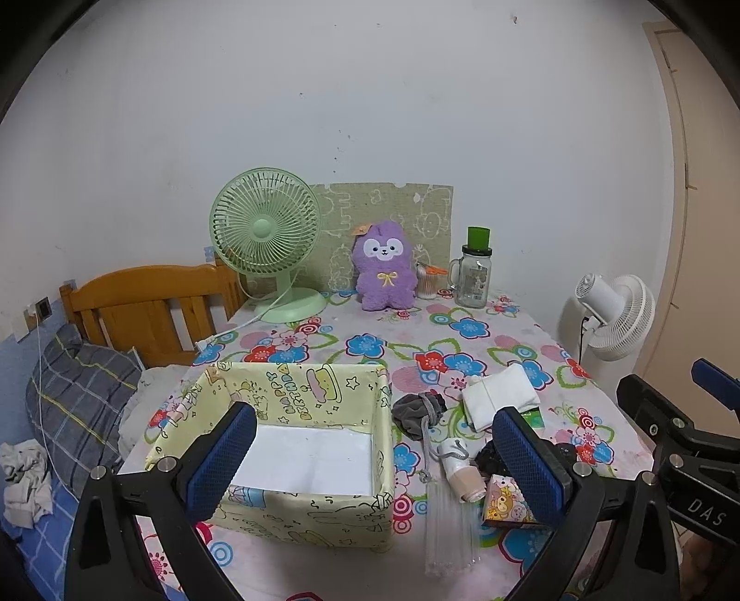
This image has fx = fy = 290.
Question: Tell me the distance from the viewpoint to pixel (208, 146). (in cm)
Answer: 56.6 centimetres

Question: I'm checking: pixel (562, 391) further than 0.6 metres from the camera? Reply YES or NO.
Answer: NO

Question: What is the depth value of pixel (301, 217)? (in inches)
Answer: 19.4 inches

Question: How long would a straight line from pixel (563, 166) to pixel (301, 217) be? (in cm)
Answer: 77.7 centimetres

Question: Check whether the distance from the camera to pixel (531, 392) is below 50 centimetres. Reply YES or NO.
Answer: YES

